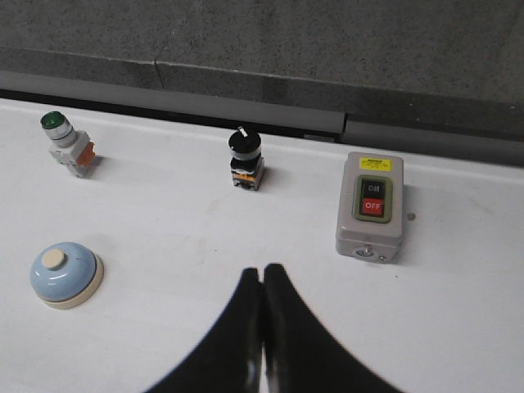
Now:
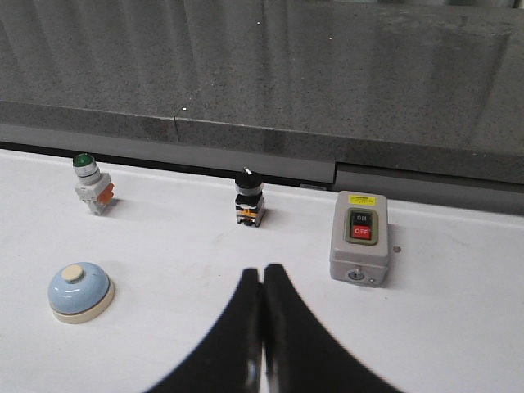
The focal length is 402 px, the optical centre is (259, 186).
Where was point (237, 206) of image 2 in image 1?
[233, 171]
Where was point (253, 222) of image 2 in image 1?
[251, 185]
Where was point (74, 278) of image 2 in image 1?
[55, 265]
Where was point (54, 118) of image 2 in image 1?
[17, 61]
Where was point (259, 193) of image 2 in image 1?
[258, 155]
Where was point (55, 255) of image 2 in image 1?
[36, 228]
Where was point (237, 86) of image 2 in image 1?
[229, 13]
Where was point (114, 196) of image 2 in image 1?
[96, 155]
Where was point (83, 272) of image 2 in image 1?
[66, 256]
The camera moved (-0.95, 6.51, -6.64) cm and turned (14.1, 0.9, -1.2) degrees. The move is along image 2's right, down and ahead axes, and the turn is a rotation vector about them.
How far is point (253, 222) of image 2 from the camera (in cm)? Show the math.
In image 1: (251, 185)
Lens distortion: small
With the camera's turn undone = (251, 185) rotated by (-14.1, -0.9, 1.2) degrees = (243, 286)
Parallax in y = 286 − 222 = 64 px
Pixels from centre = 286 − 186 = 100 px
Depth = (focal length × move down − pixels from centre × move ahead) / parallax = (402 × 6.51 − 100 × (-6.64)) / 64 = (2617.02 − (-664)) / 64 = 3281.02 / 64 = 51.3 cm
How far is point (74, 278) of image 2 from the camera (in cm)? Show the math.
In image 1: (55, 265)
Lens distortion: small
With the camera's turn undone = (55, 265) rotated by (-14.1, -0.9, 1.2) degrees = (27, 372)
Parallax in y = 372 − 278 = 94 px
Pixels from centre = 372 − 186 = 186 px
Depth = (focal length × move down − pixels from centre × move ahead) / parallax = (402 × 6.51 − 186 × (-6.64)) / 94 = (2617.02 − (-1235.04)) / 94 = 3852.06 / 94 = 41.0 cm
